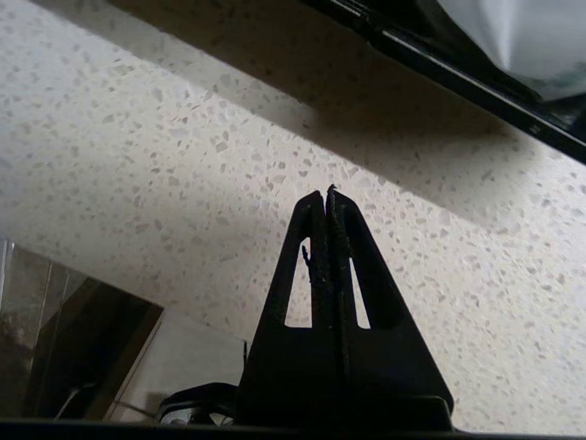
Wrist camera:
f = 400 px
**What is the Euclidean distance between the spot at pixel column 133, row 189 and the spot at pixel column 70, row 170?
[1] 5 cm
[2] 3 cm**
[2]

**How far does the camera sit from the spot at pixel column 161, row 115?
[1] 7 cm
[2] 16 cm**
[2]

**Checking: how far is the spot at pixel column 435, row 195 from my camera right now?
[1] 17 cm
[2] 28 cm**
[1]

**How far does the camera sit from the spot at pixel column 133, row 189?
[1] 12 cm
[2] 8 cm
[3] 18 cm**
[3]

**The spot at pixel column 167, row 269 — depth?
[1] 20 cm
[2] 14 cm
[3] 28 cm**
[1]

